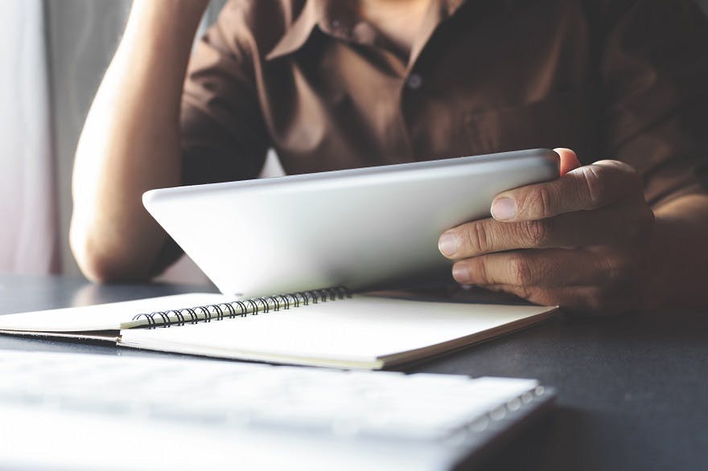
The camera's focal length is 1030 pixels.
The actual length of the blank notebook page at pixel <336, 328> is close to 20.9 centimeters.
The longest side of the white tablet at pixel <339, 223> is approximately 21.0 centimeters.
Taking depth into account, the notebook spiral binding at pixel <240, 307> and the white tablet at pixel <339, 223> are 7.0 centimeters apart.
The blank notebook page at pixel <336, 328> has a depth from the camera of 50.4 centimeters.
